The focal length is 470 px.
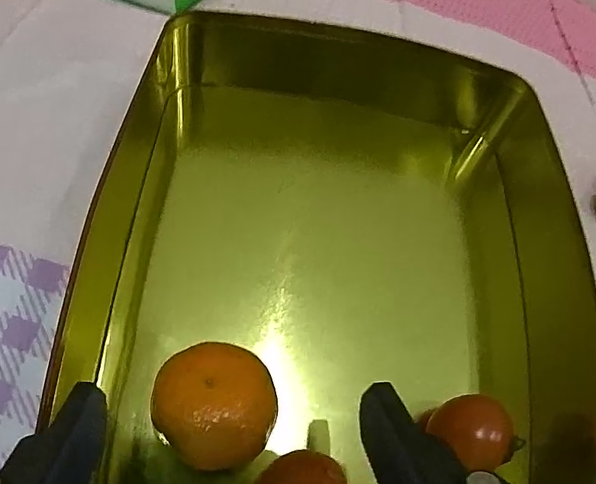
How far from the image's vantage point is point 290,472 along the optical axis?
128 millimetres

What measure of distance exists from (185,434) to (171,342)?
45mm

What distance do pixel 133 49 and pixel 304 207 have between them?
5.45 inches

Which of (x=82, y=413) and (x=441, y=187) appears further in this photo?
(x=441, y=187)

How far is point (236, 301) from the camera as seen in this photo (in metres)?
0.174

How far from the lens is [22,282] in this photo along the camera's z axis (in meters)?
0.163

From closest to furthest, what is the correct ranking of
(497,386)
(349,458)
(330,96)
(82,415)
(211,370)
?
(82,415), (211,370), (349,458), (497,386), (330,96)

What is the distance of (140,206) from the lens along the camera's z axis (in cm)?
18.0

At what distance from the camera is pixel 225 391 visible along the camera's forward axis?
0.129 m

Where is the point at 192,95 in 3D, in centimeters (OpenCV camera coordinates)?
(-5.0, -7.2, 21.7)

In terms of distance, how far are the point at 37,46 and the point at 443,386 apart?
27.9 cm

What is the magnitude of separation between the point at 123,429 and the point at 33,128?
0.496 feet

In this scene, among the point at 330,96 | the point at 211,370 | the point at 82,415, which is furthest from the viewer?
the point at 330,96

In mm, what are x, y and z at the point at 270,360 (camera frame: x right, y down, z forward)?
(-9, 43, 166)

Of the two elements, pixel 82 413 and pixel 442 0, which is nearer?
pixel 82 413

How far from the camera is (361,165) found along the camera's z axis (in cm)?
21.4

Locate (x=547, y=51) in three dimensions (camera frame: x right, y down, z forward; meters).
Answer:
(0.199, -0.150, 0.310)

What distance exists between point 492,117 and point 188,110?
15.3cm

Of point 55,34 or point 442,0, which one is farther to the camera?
point 442,0

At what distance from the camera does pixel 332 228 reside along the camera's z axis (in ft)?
0.643

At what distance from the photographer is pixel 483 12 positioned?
31.7 cm

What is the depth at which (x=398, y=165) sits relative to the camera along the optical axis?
0.218m

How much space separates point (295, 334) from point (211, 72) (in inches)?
5.14
